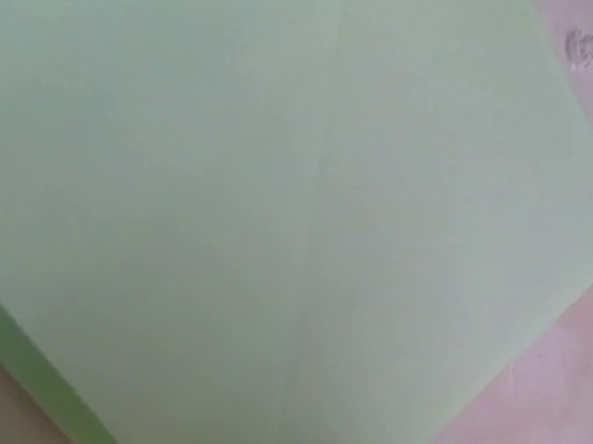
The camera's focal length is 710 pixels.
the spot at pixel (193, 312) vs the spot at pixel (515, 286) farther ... The spot at pixel (515, 286).
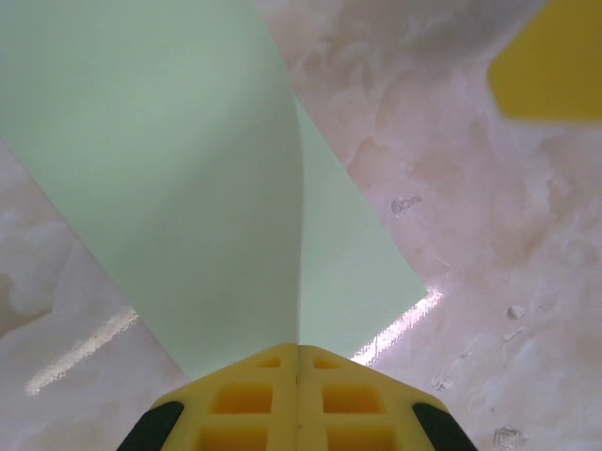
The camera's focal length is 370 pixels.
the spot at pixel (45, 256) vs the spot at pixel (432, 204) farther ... The spot at pixel (432, 204).
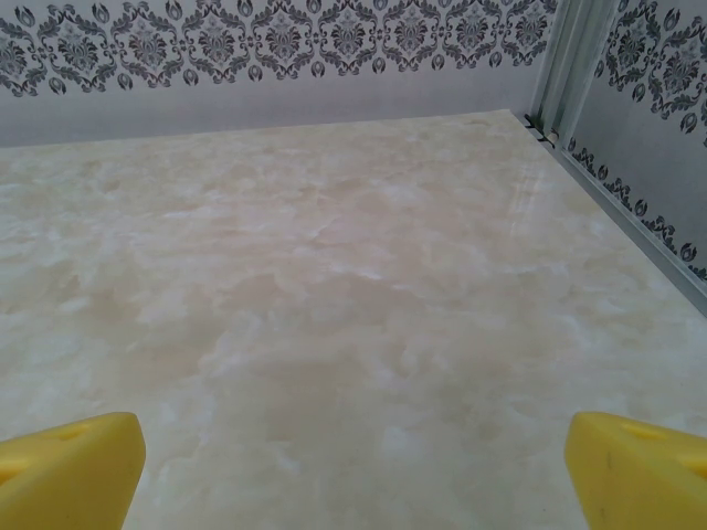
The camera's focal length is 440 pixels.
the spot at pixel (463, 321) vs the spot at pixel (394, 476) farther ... The spot at pixel (463, 321).
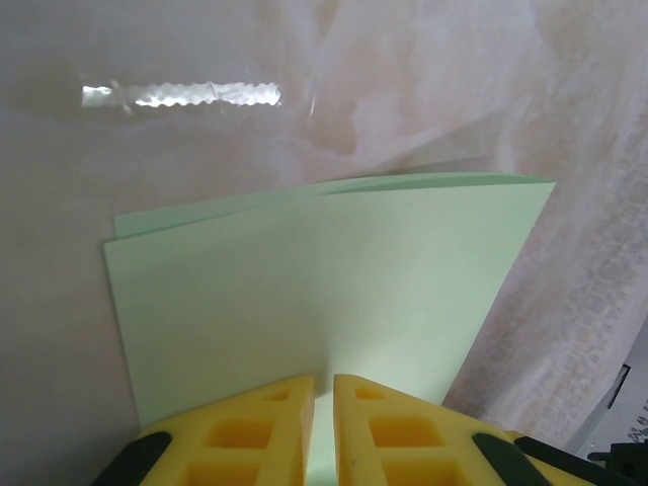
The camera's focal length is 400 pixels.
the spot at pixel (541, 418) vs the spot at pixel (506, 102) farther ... The spot at pixel (541, 418).
